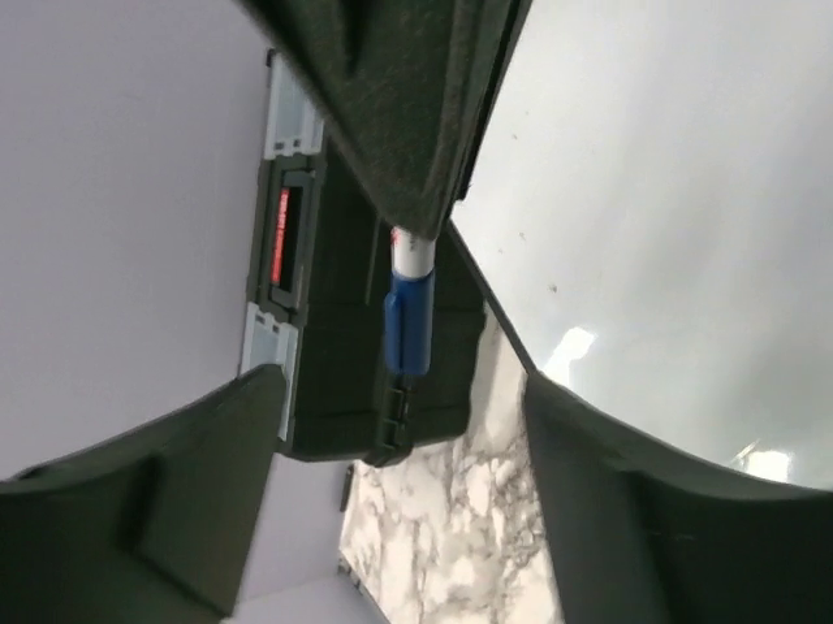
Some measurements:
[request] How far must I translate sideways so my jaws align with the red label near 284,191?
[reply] Left 12.1 centimetres
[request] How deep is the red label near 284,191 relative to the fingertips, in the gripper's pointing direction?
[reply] ~31.7 centimetres
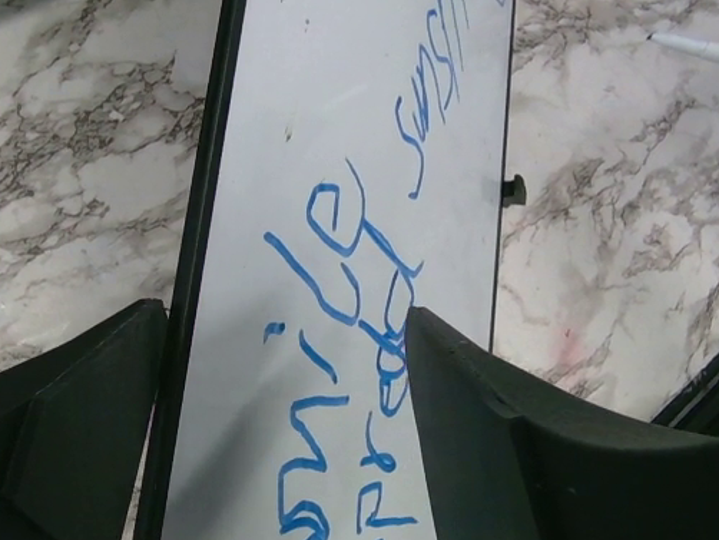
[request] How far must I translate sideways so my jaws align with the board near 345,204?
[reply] Right 2.3 centimetres
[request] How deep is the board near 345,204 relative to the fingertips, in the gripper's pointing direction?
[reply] ~7.1 centimetres
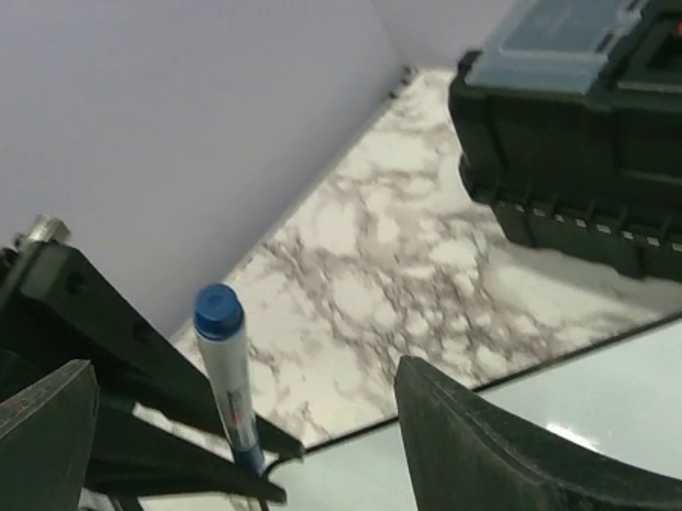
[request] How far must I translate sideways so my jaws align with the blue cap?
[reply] Left 0.3 centimetres
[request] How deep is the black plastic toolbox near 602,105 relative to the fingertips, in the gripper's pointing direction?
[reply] ~27.4 centimetres
